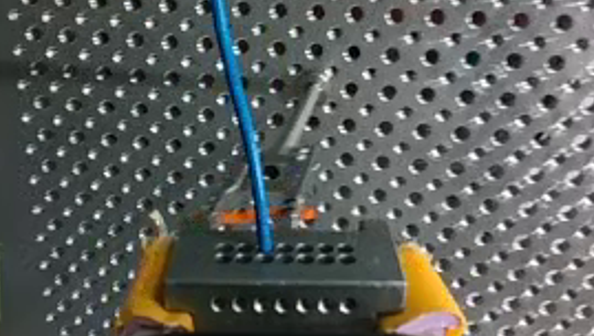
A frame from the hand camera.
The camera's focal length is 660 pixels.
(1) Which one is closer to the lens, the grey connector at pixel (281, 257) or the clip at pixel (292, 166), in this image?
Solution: grey connector
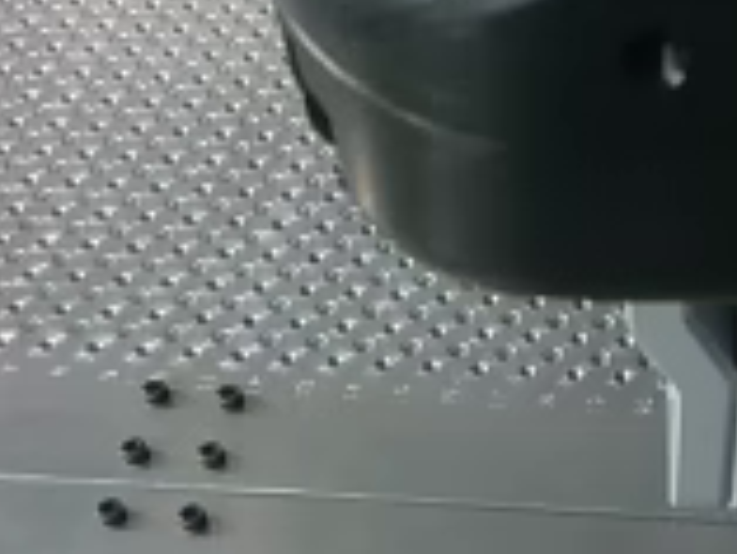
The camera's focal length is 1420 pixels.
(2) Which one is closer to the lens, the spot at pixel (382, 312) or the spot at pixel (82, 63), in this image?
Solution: spot at pixel (382, 312)
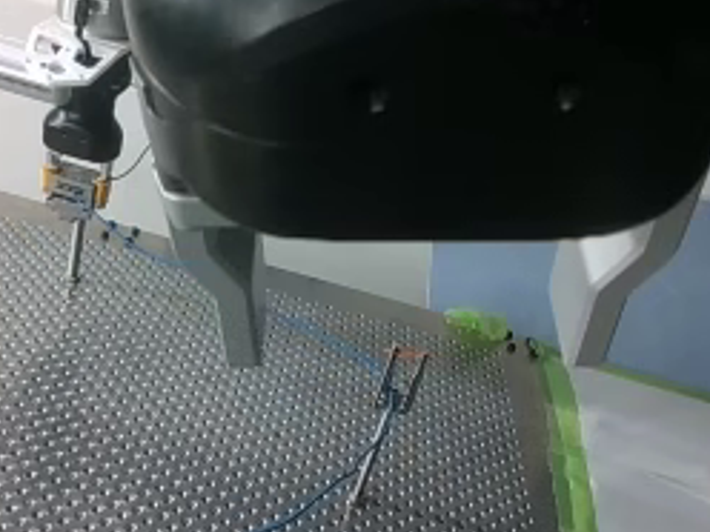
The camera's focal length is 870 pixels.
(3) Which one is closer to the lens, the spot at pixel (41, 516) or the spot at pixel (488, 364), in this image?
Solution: spot at pixel (41, 516)
